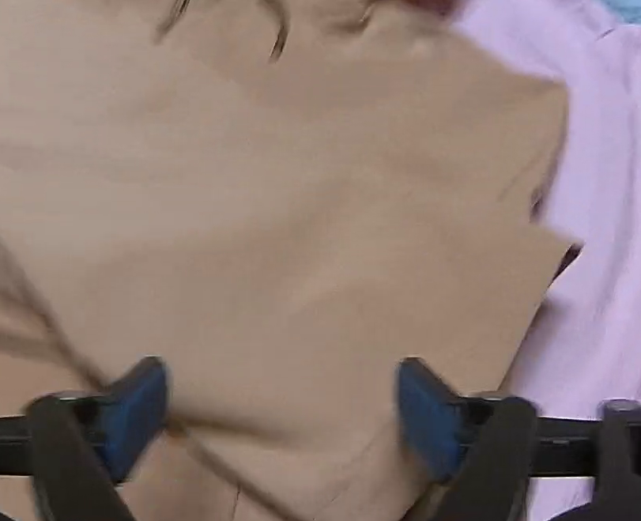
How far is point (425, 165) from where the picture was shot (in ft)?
0.926

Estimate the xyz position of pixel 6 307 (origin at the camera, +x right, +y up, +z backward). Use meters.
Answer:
(-0.118, -0.019, -0.201)

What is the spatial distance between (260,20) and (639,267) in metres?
0.263

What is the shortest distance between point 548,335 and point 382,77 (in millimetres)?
179

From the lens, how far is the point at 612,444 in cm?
7.4

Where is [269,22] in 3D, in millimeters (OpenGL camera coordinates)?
(-31, 149, -350)

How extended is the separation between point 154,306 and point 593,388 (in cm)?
16.5

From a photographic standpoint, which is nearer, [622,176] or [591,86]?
[622,176]

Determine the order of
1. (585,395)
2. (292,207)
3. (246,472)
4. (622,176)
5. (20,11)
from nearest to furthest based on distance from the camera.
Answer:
(246,472)
(585,395)
(292,207)
(622,176)
(20,11)

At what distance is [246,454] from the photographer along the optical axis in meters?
0.171

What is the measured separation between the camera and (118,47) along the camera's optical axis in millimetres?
332

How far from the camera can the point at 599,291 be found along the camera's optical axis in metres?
0.243

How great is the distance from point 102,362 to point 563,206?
22.2 centimetres

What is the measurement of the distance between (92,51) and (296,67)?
0.415ft

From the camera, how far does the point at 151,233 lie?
0.211 meters

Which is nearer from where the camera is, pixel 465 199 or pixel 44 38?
pixel 465 199

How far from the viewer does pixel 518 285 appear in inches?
8.40

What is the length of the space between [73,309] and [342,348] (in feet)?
0.294

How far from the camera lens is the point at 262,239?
0.737 feet

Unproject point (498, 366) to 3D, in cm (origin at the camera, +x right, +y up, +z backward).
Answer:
(6.1, -3.7, -19.5)

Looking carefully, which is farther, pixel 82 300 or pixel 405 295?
pixel 405 295

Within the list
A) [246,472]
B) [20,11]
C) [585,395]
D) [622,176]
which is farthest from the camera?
[20,11]

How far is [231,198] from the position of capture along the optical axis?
25.1 cm
